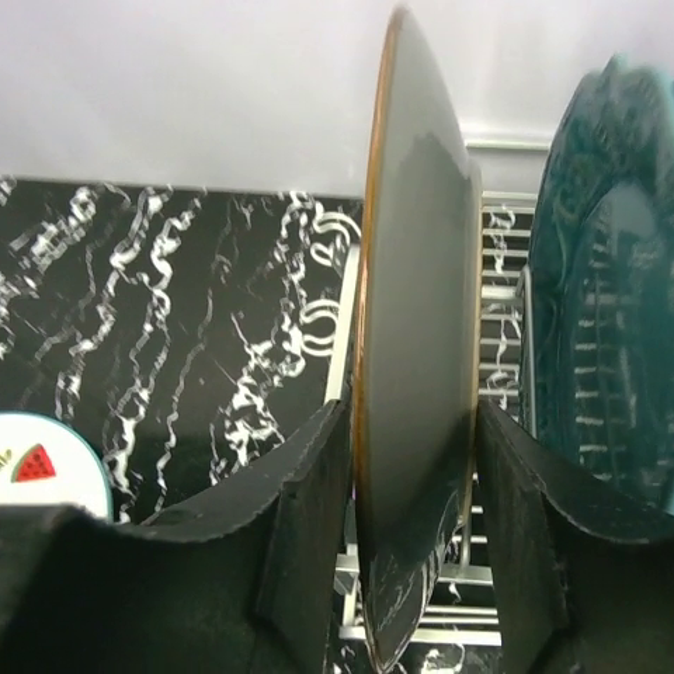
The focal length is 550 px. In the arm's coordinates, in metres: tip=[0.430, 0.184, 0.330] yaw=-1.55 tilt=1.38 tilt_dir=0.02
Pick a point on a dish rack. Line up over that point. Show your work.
Dish rack: at (459, 617)
Going straight down, the gripper lands at: (410, 414)
Error right in the picture ~ 0.034 m
Error up in the picture ~ -0.034 m
Picture right, in the arm's axes = (cos(yaw), sin(yaw)) = (cos(-1.55), sin(-1.55)) = (0.021, -1.000)
Picture up, in the arm's axes = (-sin(yaw), cos(yaw)) = (1.000, 0.021)
Move = error right * picture right + error up * picture up = 0.034 * (0.021, -1.000) + (-0.034) * (1.000, 0.021) = (-0.033, -0.035) m
Goal = tip + move = (0.430, 0.184) + (-0.033, -0.035) = (0.397, 0.149) m
Distance to move = sqrt((-0.033)**2 + (-0.035)**2) = 0.048 m
Lined up already (within 0.02 m)? 0.048 >= 0.02, so no
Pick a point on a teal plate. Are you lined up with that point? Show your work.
Teal plate: at (662, 354)
Going straight down, the gripper lands at: (410, 414)
Error right in the picture ~ 0.058 m
Error up in the picture ~ 0.004 m
Picture right, in the arm's axes = (cos(yaw), sin(yaw)) = (cos(-1.55), sin(-1.55)) = (0.021, -1.000)
Picture up, in the arm's axes = (-sin(yaw), cos(yaw)) = (1.000, 0.021)
Move = error right * picture right + error up * picture up = 0.058 * (0.021, -1.000) + 0.004 * (1.000, 0.021) = (0.005, -0.058) m
Goal = tip + move = (0.430, 0.184) + (0.005, -0.058) = (0.435, 0.126) m
Distance to move = sqrt(0.005**2 + (-0.058)**2) = 0.058 m
Lined up (within 0.02 m)? 0.058 >= 0.02, so no
